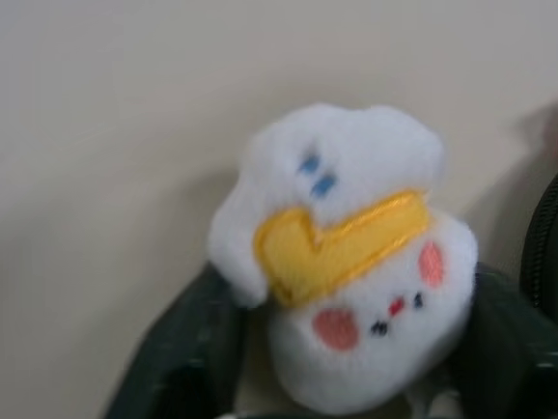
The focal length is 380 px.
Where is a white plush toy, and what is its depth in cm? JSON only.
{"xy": [342, 264], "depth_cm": 7.5}
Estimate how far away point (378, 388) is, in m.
0.075
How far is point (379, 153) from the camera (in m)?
0.080
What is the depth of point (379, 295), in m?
0.074
